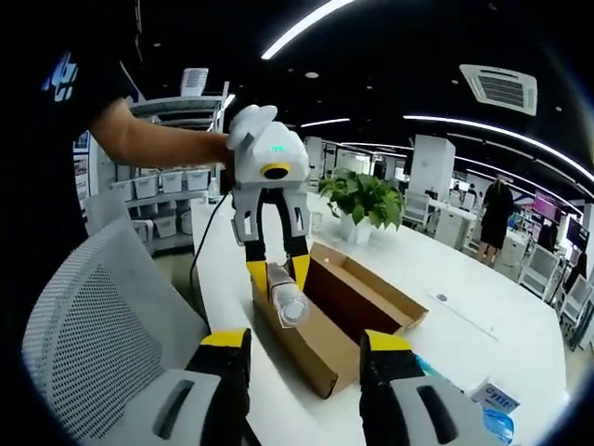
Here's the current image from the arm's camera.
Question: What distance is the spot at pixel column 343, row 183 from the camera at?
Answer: 0.769 m

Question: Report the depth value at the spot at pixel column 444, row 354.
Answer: 0.294 m

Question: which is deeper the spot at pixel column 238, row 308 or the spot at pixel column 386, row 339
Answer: the spot at pixel column 238, row 308

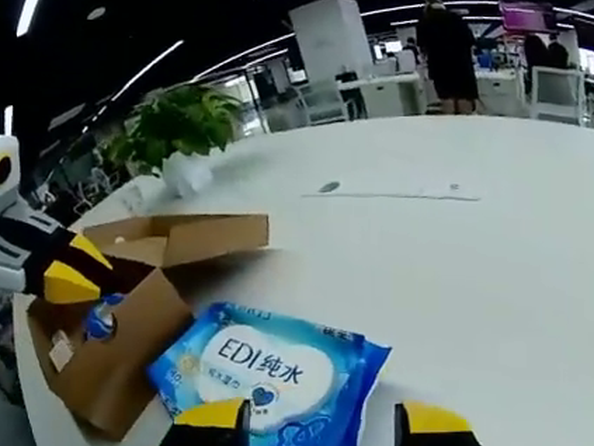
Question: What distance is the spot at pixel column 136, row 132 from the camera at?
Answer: 0.648 m

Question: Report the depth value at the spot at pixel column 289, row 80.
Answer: 5.703 m

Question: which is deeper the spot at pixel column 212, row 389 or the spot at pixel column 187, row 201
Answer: the spot at pixel column 187, row 201

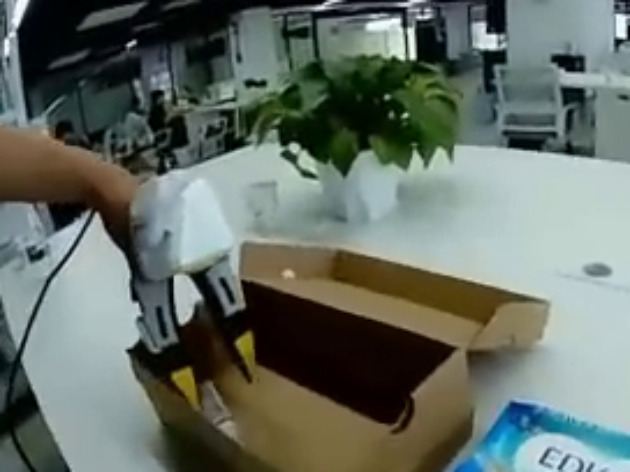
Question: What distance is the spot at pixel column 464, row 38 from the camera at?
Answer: 5.811 m

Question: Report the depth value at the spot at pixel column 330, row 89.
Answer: 0.760 m

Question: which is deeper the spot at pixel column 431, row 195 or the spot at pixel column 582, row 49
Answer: the spot at pixel column 582, row 49

